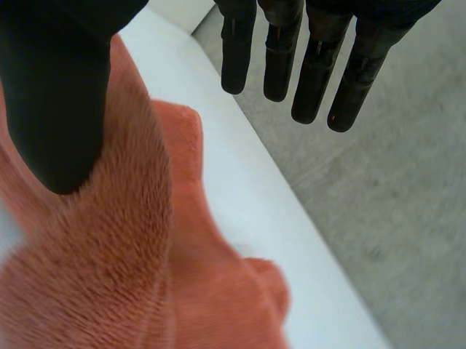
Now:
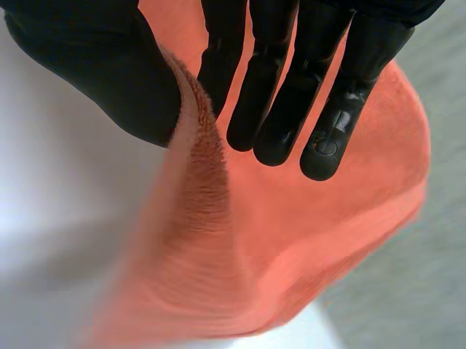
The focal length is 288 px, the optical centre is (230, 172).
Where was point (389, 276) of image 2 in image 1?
out of view
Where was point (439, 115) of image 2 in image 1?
out of view
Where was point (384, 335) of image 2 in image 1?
out of view
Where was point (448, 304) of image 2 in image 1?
out of view
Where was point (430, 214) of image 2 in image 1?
out of view
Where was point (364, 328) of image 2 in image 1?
out of view
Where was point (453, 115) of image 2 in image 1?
out of view
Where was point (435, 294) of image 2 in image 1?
out of view
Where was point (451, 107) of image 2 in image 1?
out of view
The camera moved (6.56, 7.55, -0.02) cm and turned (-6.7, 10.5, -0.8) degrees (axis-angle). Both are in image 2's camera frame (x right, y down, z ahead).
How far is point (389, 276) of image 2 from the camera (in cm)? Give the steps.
Match in image 1: out of view, so can't triangulate
Depth by eye ≈ 52.0 cm
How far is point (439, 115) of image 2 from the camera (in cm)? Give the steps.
Match in image 1: out of view, so can't triangulate
Depth by eye ≈ 48.4 cm
